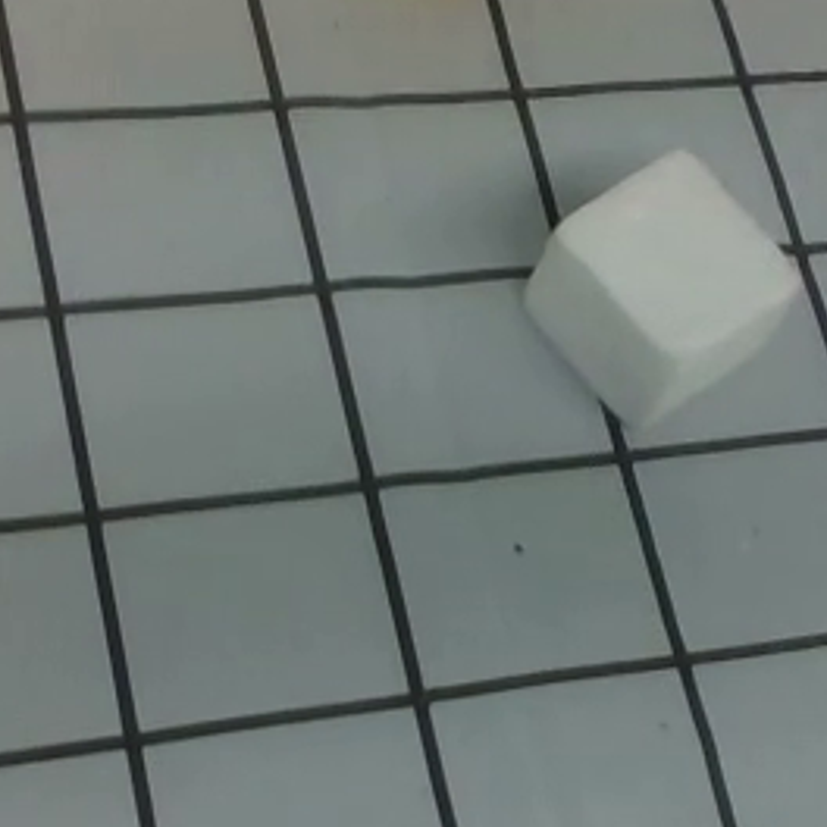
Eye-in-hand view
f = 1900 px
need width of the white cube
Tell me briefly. From the image, the width of the white cube is estimated at 4.3 centimeters.
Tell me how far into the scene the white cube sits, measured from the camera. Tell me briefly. From where the picture was taken, the white cube is about 35.5 centimeters away.
